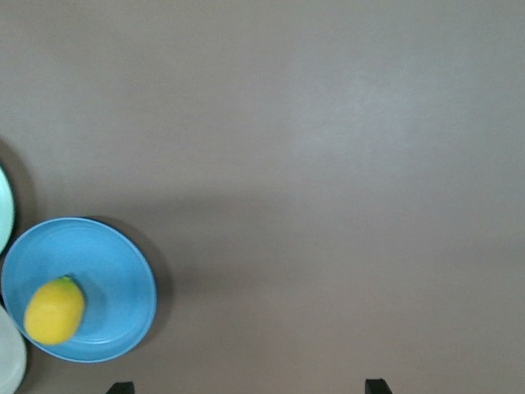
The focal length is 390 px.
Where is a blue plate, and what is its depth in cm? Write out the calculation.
Location: (84, 249)
Edge pixels: (2, 290), (155, 290)
Size in the image = 155 - 2 = 153 px
Physical size ≈ 19.4 cm
Depth = focal length * physical size / size in the image = 390 * 19.4 / 153 = 49.5 cm
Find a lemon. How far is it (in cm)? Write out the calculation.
Location: (54, 311)
Edge pixels: (40, 341), (71, 279)
Size in the image = sqrt((71 - 40)^2 + (341 - 279)^2) = 69 px
Physical size ≈ 8.0 cm
Depth = focal length * physical size / size in the image = 390 * 8.0 / 69 = 45.2 cm
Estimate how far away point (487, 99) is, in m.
0.459
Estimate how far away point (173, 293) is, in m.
0.512
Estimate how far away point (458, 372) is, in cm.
53.1
